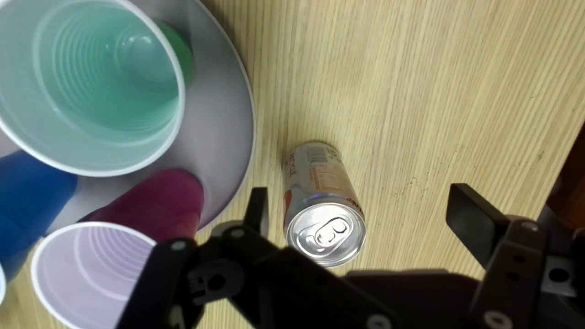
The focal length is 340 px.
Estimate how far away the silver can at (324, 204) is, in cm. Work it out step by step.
Real size ≈ 5.0 cm
Edge pixels: (284, 205), (358, 204)
Size in the image = √((358 - 284)² + (205 - 204)²) = 74 px
Depth = focal length × real size / size in the image = 340 × 5.0 / 74 = 23.0 cm
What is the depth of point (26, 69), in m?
0.169
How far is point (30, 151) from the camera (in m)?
0.160
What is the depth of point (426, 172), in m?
0.323
